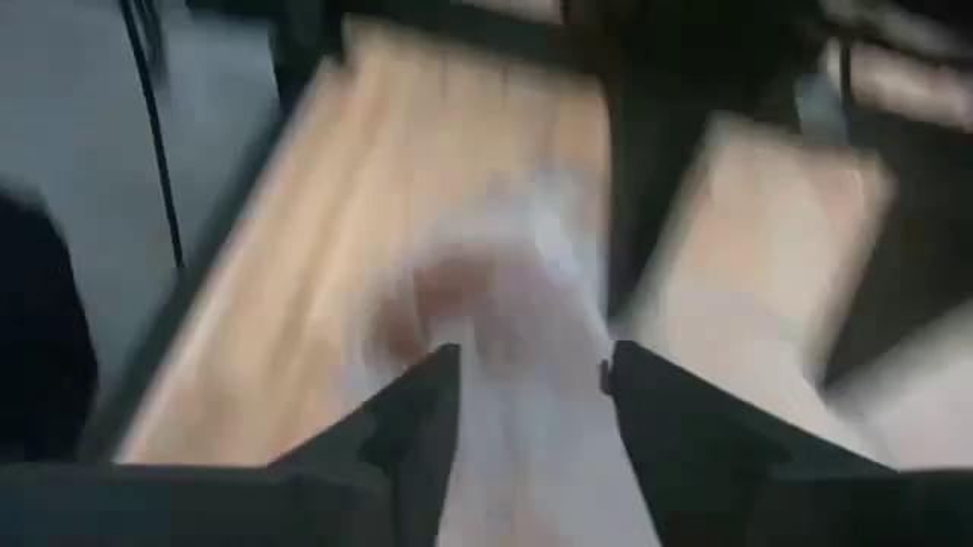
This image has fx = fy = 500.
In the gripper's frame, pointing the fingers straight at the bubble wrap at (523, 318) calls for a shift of 13 mm to the right and 70 mm down.
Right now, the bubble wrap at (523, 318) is 182 mm from the gripper tips.
